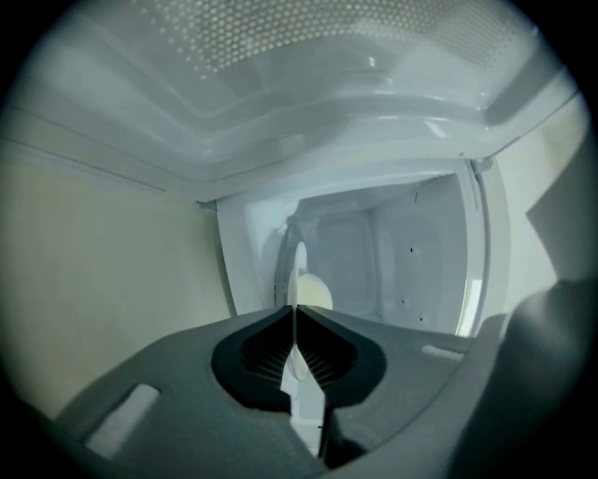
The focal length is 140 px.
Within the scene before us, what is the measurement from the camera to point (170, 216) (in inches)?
3.08

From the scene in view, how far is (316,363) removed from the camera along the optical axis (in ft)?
0.26

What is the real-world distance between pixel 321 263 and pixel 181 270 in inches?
12.75

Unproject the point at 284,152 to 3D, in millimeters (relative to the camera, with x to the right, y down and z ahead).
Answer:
(-6, -42, 64)

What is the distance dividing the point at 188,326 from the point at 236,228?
0.09m

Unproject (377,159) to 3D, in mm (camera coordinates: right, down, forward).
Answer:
(50, -48, 74)

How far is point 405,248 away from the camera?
0.22 m

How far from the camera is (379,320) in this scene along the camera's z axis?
1.031ft

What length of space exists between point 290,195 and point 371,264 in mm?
324

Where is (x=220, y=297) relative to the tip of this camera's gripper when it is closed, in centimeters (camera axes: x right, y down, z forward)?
(-8.0, 0.3, 0.7)

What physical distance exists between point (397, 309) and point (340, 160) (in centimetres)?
32.7

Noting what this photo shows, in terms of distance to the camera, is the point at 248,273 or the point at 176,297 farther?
the point at 248,273

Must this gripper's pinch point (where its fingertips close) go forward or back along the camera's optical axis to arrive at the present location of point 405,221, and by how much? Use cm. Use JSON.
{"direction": "forward", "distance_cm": 8.7}

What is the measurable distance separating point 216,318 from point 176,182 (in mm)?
114

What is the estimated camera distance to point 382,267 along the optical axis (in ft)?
1.00

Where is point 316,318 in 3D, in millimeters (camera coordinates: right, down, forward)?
(12, 53, 84)

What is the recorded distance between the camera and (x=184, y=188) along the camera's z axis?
0.07 meters

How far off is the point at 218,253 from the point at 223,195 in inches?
2.26

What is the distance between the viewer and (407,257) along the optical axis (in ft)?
0.69

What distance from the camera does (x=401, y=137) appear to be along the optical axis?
0.05 meters

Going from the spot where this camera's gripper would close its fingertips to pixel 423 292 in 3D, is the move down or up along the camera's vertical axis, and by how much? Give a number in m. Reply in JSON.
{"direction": "down", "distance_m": 0.033}

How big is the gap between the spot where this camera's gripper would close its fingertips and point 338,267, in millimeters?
271

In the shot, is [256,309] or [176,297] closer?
[176,297]

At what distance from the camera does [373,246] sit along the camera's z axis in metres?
0.33

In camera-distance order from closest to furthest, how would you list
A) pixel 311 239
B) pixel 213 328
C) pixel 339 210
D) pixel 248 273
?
pixel 213 328 < pixel 248 273 < pixel 339 210 < pixel 311 239

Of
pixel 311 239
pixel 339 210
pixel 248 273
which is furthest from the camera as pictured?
pixel 311 239

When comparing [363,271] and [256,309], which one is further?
[363,271]
